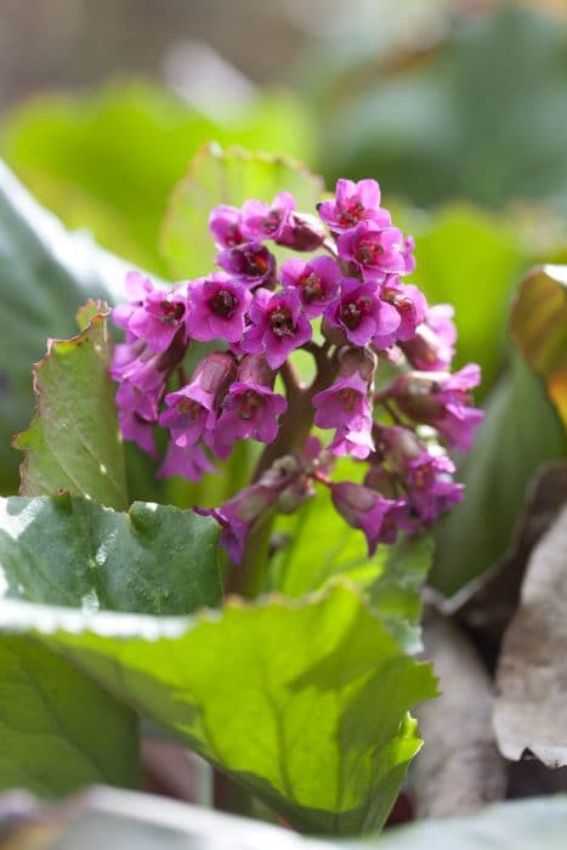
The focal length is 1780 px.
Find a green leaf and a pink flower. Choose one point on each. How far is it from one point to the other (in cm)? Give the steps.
Green leaf: pixel (77, 419), depth ≈ 41.0 cm
Pink flower: pixel (249, 407), depth ≈ 39.3 cm
Offset across the image ≈ 4.0 cm
Depth offset = 41.0 − 39.3 = 1.7 cm
Total distance = √(offset across the image² + depth offset²) = √(4.0² + 1.7²) = 4.3 cm
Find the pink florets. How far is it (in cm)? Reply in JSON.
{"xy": [264, 366], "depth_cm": 39.2}
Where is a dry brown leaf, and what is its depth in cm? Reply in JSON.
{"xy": [455, 730], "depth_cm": 45.0}
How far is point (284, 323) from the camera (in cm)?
38.8
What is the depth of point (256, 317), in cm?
38.8
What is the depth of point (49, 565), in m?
0.38
